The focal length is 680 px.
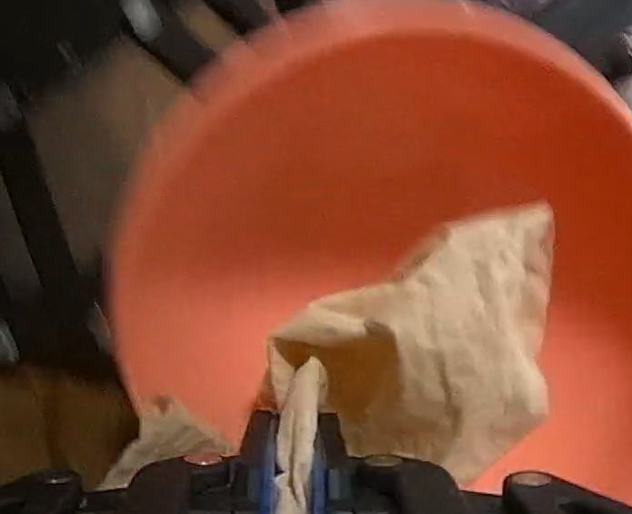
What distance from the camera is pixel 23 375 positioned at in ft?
0.496

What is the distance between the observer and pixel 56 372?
0.158 metres

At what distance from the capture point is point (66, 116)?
20.6cm

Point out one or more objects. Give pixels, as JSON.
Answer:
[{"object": "beige cloth", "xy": [437, 335]}]

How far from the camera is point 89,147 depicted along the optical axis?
0.679 ft
